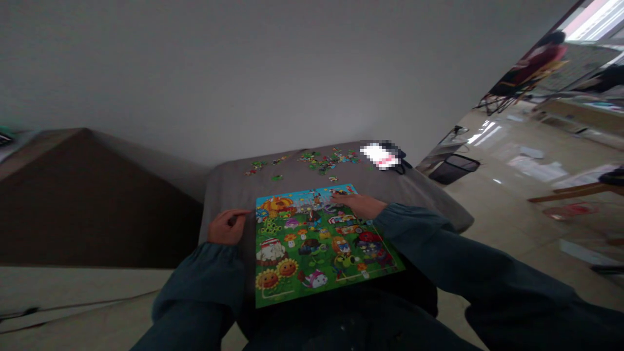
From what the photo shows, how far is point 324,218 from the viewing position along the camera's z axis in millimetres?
415

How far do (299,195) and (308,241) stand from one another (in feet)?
0.567

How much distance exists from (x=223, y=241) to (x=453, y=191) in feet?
5.395

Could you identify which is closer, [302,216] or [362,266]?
[362,266]

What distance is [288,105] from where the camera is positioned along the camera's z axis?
2.462ft

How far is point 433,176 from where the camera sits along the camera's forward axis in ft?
4.754

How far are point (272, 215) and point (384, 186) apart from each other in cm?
35.9

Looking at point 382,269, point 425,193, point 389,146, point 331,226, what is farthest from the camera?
point 389,146

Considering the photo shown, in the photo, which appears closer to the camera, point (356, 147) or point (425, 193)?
point (425, 193)

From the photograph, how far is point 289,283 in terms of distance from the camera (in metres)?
0.303

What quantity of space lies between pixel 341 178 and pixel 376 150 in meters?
0.219

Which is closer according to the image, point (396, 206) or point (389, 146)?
point (396, 206)

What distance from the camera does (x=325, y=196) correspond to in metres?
0.467

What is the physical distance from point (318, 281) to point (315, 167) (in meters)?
0.408

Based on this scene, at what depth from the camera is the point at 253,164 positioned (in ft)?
1.882

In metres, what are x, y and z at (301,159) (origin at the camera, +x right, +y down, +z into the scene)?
(-0.058, -0.087, 0.601)

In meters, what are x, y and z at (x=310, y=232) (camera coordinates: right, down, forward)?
(-0.015, 0.184, 0.385)

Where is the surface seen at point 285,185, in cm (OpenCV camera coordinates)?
(-10.1, 4.1, 50.3)

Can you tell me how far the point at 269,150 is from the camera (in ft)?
2.263

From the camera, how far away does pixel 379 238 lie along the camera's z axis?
37.1 cm

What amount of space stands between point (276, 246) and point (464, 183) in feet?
5.108

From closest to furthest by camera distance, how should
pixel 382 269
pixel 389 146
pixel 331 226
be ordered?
pixel 382 269 < pixel 331 226 < pixel 389 146

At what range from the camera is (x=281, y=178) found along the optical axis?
0.525 m
